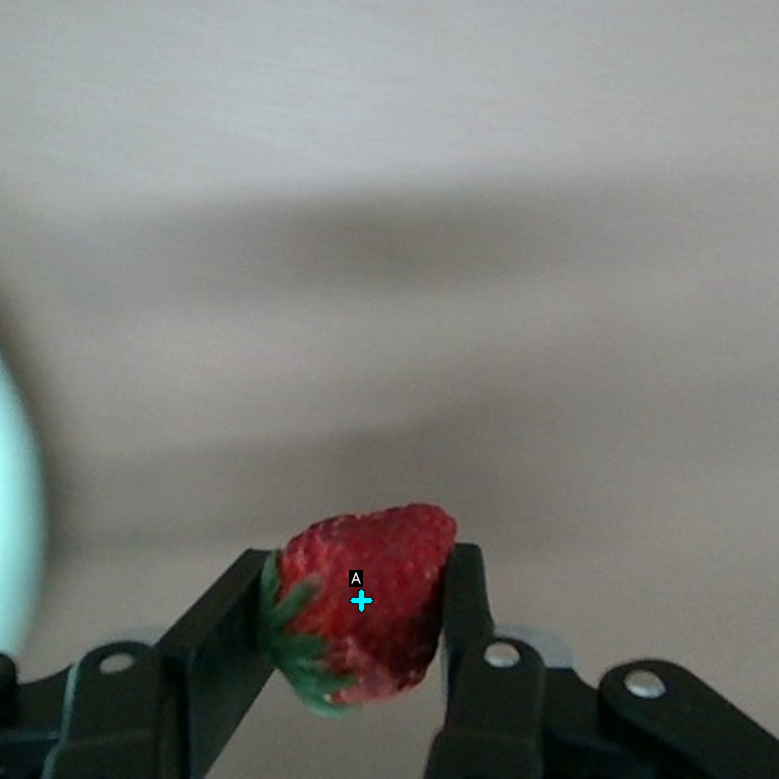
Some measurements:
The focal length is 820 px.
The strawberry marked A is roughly 3.0 centimeters across.
